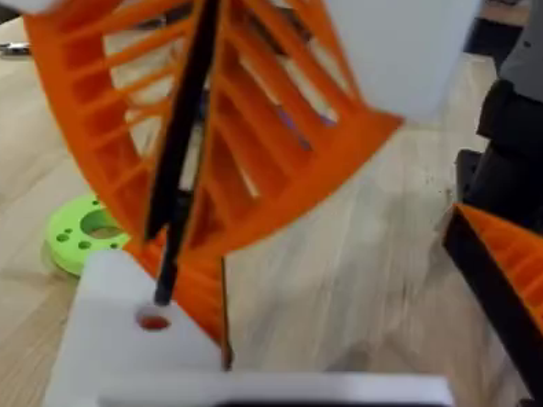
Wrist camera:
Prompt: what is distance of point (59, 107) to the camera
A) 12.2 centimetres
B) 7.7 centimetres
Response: A

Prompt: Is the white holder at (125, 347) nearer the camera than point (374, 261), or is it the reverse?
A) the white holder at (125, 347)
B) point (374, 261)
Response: A

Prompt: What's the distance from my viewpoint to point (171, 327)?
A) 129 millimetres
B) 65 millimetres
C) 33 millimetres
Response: A

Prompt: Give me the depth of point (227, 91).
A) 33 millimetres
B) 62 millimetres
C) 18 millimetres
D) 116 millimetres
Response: D

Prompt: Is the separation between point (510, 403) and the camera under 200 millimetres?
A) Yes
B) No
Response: B

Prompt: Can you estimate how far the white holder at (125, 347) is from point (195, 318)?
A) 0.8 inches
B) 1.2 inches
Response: A

